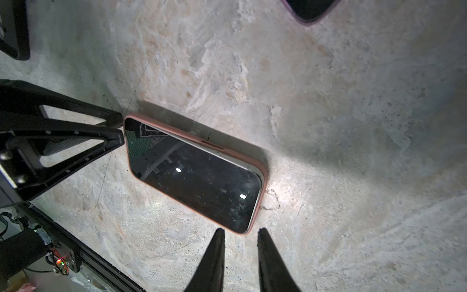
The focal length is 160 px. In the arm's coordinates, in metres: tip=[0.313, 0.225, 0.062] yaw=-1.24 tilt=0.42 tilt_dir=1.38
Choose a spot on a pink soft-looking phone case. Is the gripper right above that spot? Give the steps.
Pink soft-looking phone case: pixel (138, 117)
Spot straight below the gripper: (258, 194)
Gap right in the image ≈ -0.120 m
Gap up in the image ≈ 0.055 m
Image right, in the arm's axes = (cos(yaw), sin(yaw)) = (cos(-1.24), sin(-1.24)) = (0.325, -0.946)
Image up, in the arm's axes = (-sin(yaw), cos(yaw)) = (0.946, 0.325)
Move = gap right × image right + gap up × image up = -0.120 × (0.325, -0.946) + 0.055 × (0.946, 0.325) = (0.013, 0.131) m
Goal = tip + move = (0.313, 0.225) + (0.013, 0.131) = (0.326, 0.356) m
Length of the move = √(0.013² + 0.131²) = 0.132 m
Lined up (within 0.02 m)? 0.132 ≥ 0.02, so no
